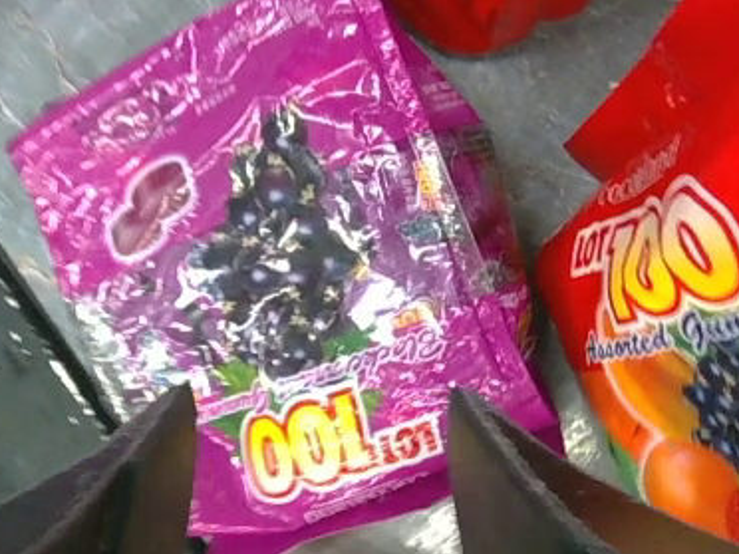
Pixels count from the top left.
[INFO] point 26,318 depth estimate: 0.306 m.
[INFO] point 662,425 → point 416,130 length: 0.104 m.
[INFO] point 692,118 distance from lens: 0.177 m.
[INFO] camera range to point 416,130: 0.222 m.
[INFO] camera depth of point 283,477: 0.247 m.
